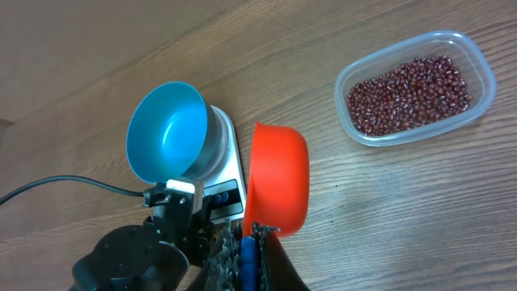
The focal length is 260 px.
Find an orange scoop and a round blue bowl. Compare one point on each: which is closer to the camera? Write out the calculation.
Orange scoop: pixel (277, 203), depth ≈ 11.3 cm
Round blue bowl: pixel (173, 132), depth ≈ 48.7 cm
Comparison: 11.3 < 48.7
Answer: orange scoop
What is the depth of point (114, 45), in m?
0.615
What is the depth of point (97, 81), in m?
0.715
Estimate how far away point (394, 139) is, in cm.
30.1
